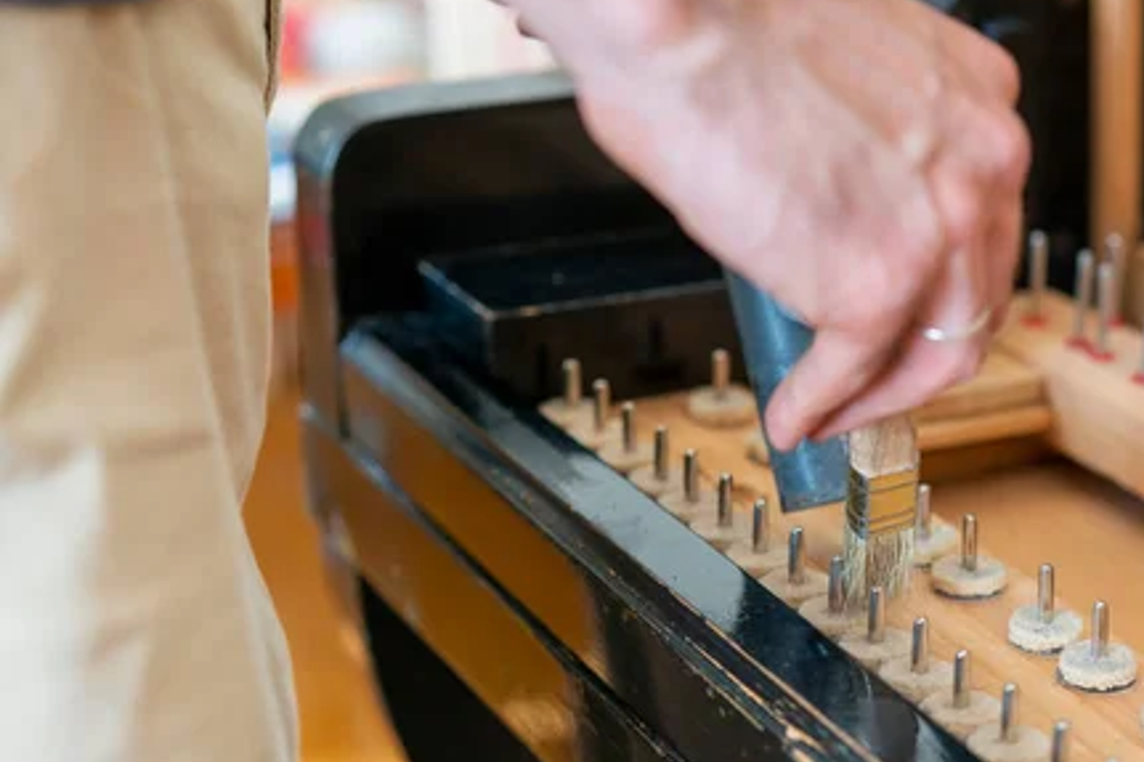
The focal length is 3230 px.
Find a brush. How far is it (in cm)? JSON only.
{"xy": [879, 508], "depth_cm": 88.5}
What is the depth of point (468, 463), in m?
1.03
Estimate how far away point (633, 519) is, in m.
0.96
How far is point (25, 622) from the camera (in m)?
0.77
